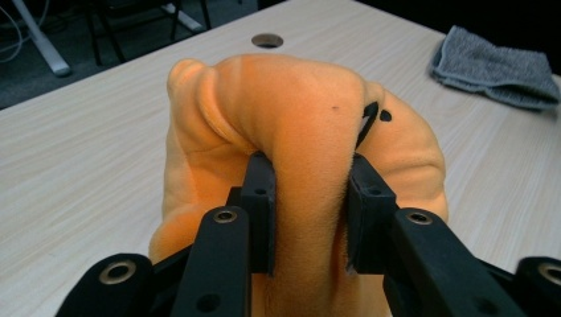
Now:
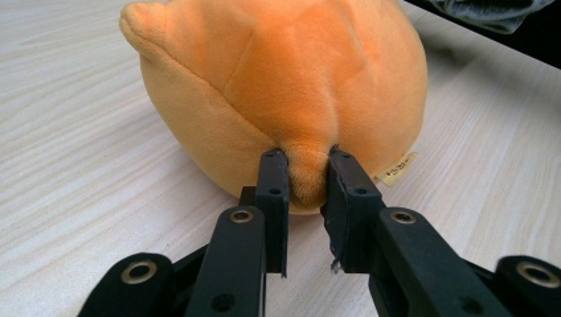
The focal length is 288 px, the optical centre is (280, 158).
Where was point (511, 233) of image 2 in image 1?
out of view
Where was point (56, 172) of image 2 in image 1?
hidden
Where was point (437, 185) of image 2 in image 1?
[528, 203]
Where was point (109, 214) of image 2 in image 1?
hidden
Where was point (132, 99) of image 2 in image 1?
hidden
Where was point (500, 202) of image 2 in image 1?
out of view
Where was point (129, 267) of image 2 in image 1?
on the gripper
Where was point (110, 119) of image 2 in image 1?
hidden
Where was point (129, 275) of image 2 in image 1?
on the gripper
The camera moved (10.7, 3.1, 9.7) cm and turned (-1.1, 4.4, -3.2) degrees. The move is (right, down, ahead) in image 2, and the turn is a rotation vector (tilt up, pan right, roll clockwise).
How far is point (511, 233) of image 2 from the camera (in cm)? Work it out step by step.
Match in image 1: out of view, so can't triangulate
Depth ~ 17.6 cm
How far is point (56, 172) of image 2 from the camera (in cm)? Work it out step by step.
Match in image 1: hidden, so can't triangulate
Depth ~ 15.5 cm
